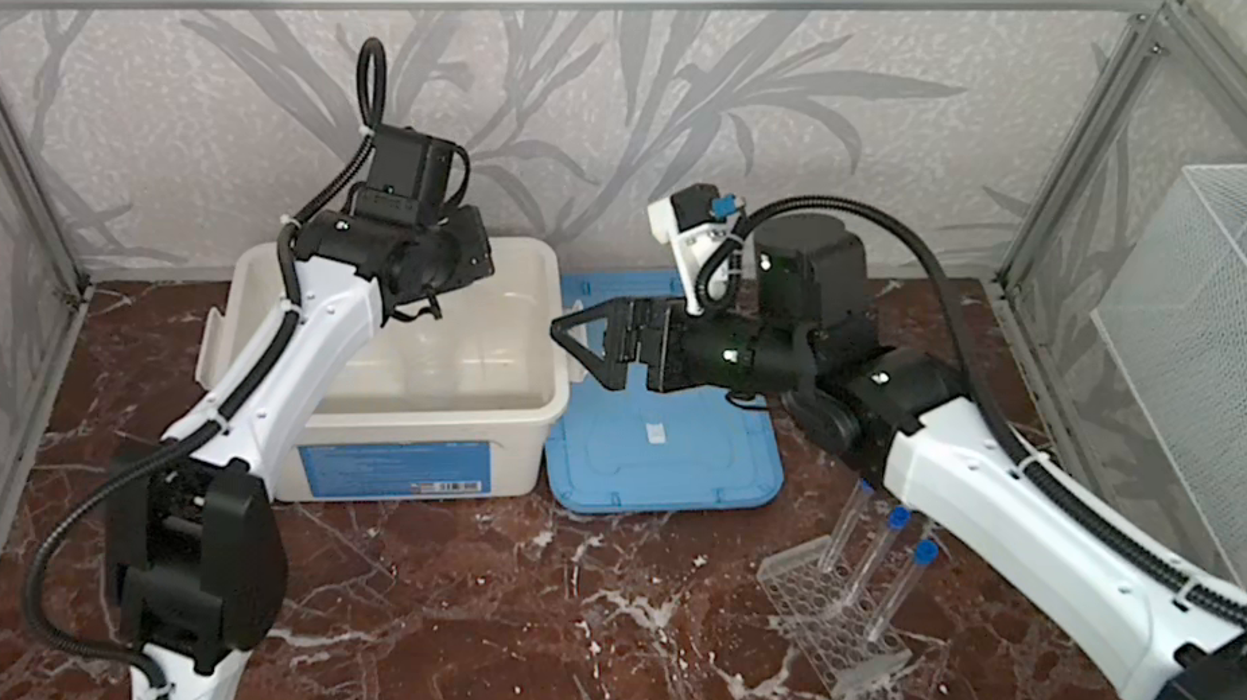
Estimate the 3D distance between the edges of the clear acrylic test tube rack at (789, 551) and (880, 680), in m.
0.137
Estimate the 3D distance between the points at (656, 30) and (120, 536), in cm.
74.8
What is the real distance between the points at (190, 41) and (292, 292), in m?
0.510
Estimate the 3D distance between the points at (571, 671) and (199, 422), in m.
0.485
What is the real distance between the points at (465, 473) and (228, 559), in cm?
44.3
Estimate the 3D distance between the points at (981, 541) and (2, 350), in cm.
102.9
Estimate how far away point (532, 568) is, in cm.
98.5
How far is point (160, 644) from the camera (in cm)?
60.3
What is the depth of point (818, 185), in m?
1.197
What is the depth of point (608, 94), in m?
1.090
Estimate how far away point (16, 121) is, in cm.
108.5
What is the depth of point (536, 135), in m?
1.127
